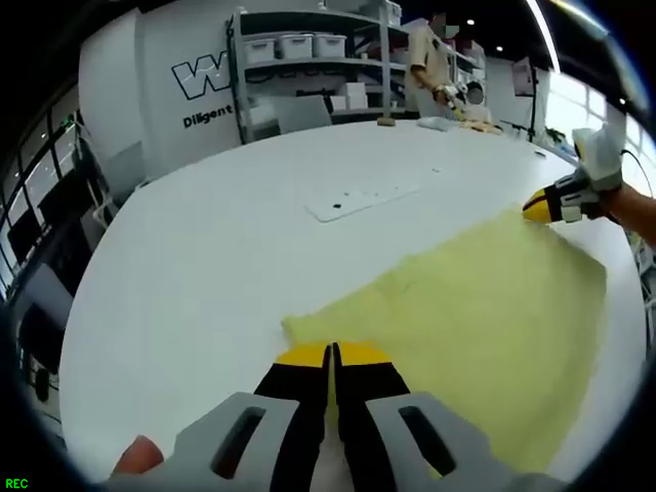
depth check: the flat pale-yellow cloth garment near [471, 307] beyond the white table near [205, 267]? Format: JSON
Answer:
{"answer": false}
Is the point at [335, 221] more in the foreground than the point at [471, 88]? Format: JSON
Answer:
{"answer": true}
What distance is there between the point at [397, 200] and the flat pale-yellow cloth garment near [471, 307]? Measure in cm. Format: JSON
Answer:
{"answer_cm": 18.0}
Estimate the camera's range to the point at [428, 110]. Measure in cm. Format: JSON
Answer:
{"answer_cm": 103.5}
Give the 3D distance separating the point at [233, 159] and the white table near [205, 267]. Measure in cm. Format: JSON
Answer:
{"answer_cm": 43.4}
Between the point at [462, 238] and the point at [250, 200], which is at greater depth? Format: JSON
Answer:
{"answer": "point at [250, 200]"}
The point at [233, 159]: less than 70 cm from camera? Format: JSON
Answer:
{"answer": true}
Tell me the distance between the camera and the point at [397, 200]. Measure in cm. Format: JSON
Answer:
{"answer_cm": 28.3}
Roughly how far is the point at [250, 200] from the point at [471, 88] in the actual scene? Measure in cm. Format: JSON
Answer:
{"answer_cm": 284.2}
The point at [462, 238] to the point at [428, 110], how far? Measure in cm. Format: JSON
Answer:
{"answer_cm": 122.6}
